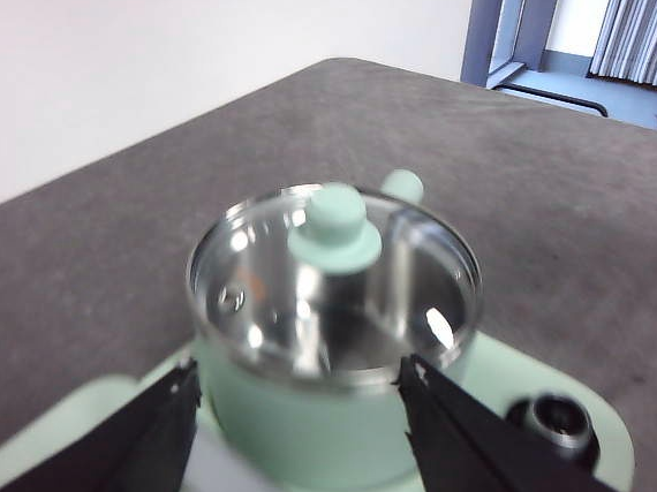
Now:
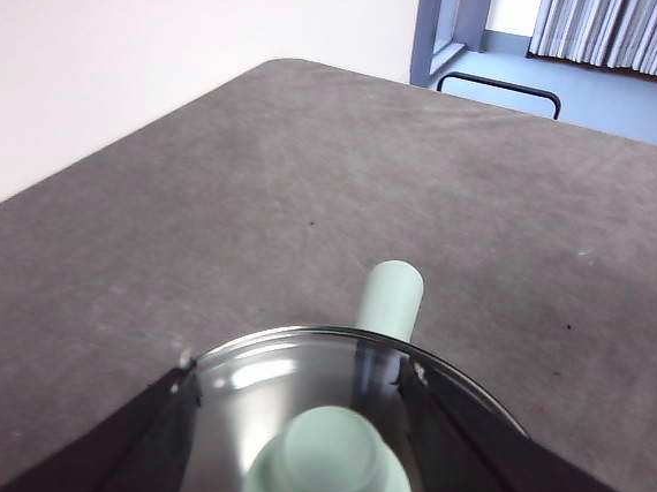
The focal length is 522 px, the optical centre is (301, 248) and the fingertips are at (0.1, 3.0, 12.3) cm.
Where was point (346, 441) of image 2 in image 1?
[345, 201]
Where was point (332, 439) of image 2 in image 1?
[337, 199]
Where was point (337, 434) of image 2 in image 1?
[341, 199]
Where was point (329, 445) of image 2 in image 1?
[335, 201]
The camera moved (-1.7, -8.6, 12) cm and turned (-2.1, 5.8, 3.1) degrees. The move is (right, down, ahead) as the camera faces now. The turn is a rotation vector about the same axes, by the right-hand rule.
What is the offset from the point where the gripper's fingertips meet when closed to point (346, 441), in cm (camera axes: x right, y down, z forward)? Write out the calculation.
Match in image 1: (345, 201)
Lens distortion: small
Without the rotation = (345, 201) rotated by (2.1, -5.8, -3.1) degrees = (289, 181)
Disparity in y = 181 - 441 = -260 px
Pixels from centre = 181 - 248 = -67 px
Depth = (focal length · move down - pixels from centre · move ahead) / disparity = (522 · (-8.6) - (-67) · 12) / (-260) = (-4489.2 - (-804)) / (-260) = -3685.2 / (-260) = 14.2 cm
Right of the camera = (x - centre x) · depth / focal length = (346 - 301) · 14.2 / 522 = 1.2 cm
Down from the camera = (y - centre y) · depth / focal length = (441 - 248) · 14.2 / 522 = 5.3 cm
Offset = (right, down, depth) - fingertips = (1.2, 5.3, 14.2) - (0.1, 3.0, 12.3) = (1.1, 2.3, 1.9) cm
Between the fingers? no
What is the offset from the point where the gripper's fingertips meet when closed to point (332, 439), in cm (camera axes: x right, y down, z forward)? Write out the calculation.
Match in image 1: (337, 199)
Lens distortion: small
Without the rotation = (337, 199) rotated by (2.1, -5.8, -3.1) degrees = (281, 179)
Disparity in y = 179 - 439 = -260 px
Pixels from centre = 179 - 248 = -69 px
Depth = (focal length · move down - pixels from centre · move ahead) / disparity = (522 · (-8.6) - (-69) · 12) / (-260) = (-4489.2 - (-828)) / (-260) = -3661.2 / (-260) = 14.1 cm
Right of the camera = (x - centre x) · depth / focal length = (332 - 301) · 14.1 / 522 = 0.8 cm
Down from the camera = (y - centre y) · depth / focal length = (439 - 248) · 14.1 / 522 = 5.2 cm
Offset = (right, down, depth) - fingertips = (0.8, 5.2, 14.1) - (0.1, 3.0, 12.3) = (0.7, 2.2, 1.8) cm
Between the fingers? no
